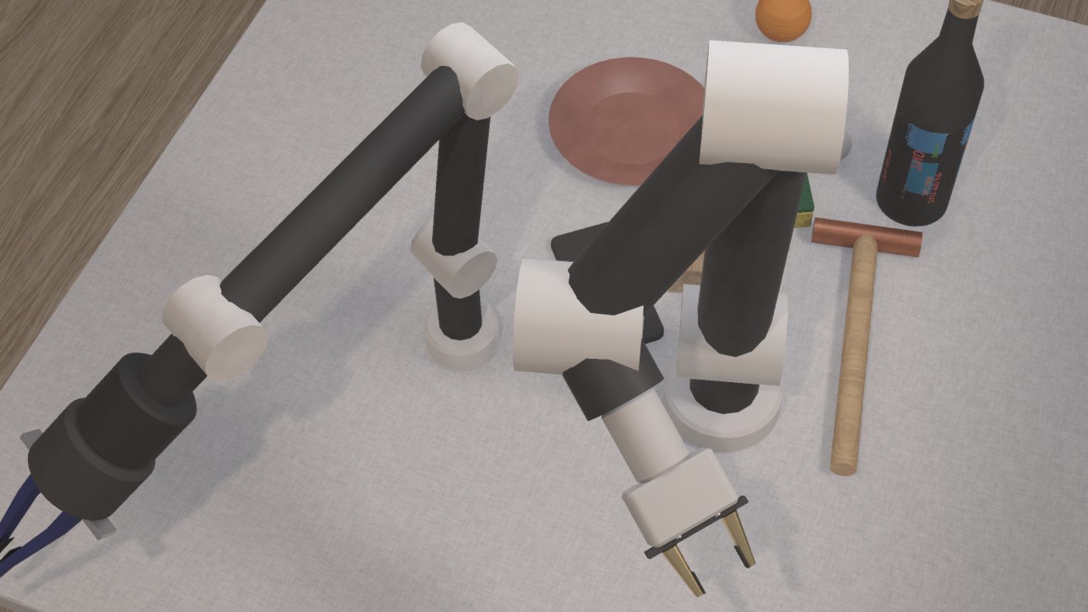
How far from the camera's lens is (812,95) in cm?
109.6

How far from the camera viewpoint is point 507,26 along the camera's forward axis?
74.65 inches

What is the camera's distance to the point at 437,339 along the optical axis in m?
1.613

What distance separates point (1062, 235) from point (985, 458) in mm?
290

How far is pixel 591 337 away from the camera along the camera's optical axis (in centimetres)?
120.9

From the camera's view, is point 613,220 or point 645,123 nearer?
point 613,220

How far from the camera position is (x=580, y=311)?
3.963 feet

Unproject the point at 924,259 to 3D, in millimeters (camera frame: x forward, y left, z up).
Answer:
(1701, -393, 48)

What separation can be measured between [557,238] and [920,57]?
16.07 inches

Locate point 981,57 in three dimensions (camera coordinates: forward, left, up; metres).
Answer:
(1.858, -0.494, 0.280)

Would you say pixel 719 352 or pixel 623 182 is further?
pixel 623 182

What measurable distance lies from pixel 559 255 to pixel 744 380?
0.291 meters

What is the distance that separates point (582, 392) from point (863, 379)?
18.19 inches

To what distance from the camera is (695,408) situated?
5.131 ft

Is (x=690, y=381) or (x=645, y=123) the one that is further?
(x=645, y=123)

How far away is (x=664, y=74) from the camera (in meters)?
1.832

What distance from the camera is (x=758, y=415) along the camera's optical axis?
1.559 metres
